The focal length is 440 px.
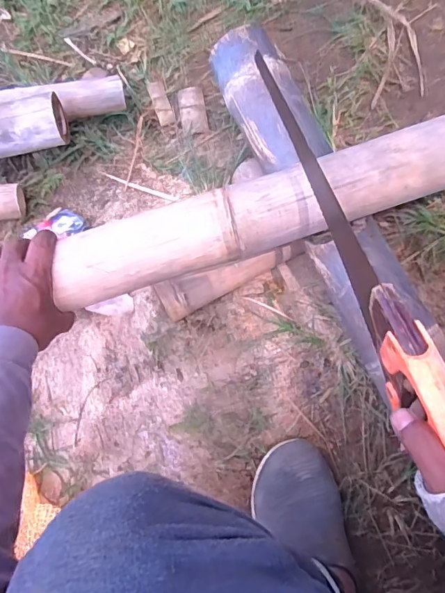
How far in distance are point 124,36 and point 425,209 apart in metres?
0.69

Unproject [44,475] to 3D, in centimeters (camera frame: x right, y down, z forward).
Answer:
(-24.1, 24.3, 59.9)

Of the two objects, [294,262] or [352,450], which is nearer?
[352,450]

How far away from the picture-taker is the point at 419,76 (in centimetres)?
81.8

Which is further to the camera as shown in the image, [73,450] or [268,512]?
[73,450]

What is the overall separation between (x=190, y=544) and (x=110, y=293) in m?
0.32

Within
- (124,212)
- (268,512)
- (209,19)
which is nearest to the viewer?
(268,512)

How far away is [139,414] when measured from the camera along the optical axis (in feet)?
2.05

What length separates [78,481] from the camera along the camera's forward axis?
595 millimetres

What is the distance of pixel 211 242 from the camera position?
496 millimetres

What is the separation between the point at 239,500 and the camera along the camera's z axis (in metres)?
0.59

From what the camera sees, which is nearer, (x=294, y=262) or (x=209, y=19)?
(x=294, y=262)

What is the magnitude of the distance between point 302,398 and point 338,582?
219 mm

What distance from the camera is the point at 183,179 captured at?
2.541 ft

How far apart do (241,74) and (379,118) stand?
0.32 m

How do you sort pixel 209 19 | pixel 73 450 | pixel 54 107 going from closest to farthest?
pixel 73 450
pixel 54 107
pixel 209 19

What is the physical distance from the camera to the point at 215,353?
2.111ft

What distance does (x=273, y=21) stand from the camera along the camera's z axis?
88.3 cm

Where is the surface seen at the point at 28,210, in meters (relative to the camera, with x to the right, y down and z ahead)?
(-0.343, -0.153, 0.782)

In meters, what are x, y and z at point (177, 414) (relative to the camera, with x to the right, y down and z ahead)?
(-0.063, 0.166, 0.620)

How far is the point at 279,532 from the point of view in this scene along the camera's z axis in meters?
0.54

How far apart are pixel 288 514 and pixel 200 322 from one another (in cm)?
27.4

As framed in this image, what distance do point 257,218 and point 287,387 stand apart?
0.26 metres
